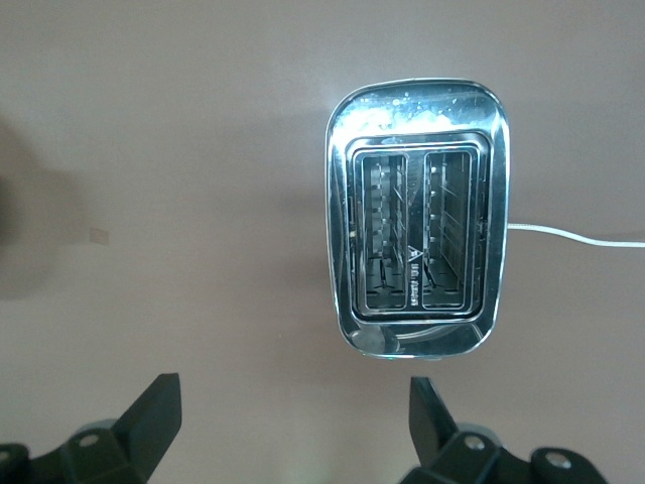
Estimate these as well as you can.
the surface at (590,376) depth: 55.0 cm.
the toaster range from camera: 33.9 cm.
